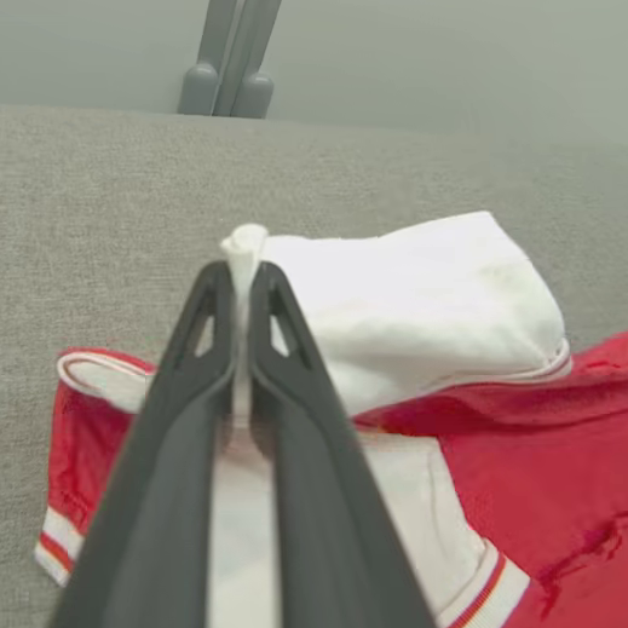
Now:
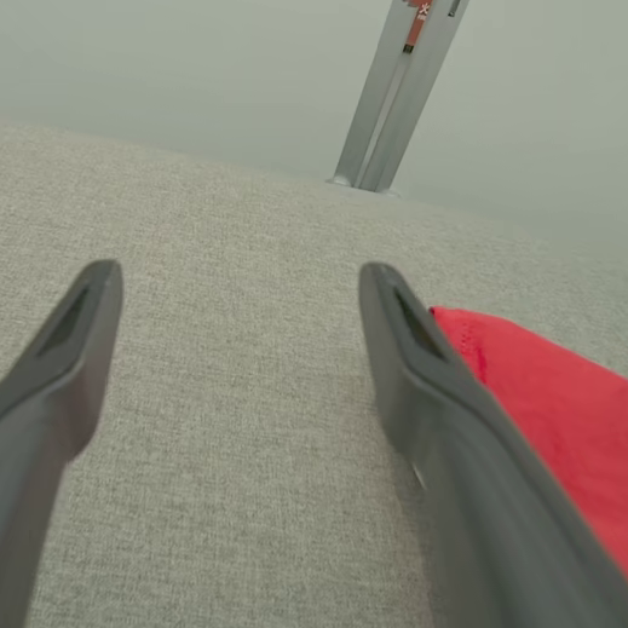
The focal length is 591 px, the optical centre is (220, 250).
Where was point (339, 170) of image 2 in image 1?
[202, 52]
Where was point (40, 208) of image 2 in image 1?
out of view
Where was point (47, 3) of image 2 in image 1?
out of view
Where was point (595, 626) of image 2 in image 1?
on the gripper
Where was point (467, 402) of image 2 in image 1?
on the gripper
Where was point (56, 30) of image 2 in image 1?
out of view
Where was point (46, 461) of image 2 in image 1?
on the gripper
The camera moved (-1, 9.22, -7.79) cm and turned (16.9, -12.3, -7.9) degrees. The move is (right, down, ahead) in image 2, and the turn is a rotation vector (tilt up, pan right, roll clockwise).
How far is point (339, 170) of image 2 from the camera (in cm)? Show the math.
Same point in image 1: (202, 52)
Lens distortion: small
Corrected for the turn = (202, 52) rotated by (-16.9, 12.3, 7.9) degrees = (343, 239)
Disparity in y = 239 - 170 = 69 px
Pixels from centre = 239 - 250 = -11 px
Depth = (focal length * move down - pixels from centre * move ahead) / disparity = (591 * 9.22 - (-11) * (-7.79)) / 69 = (5449.02 - 85.69) / 69 = 5363.33 / 69 = 77.7 cm
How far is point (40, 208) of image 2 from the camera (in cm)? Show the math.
Same point in image 1: out of view, so can't triangulate
Estimated depth: about 33.7 cm
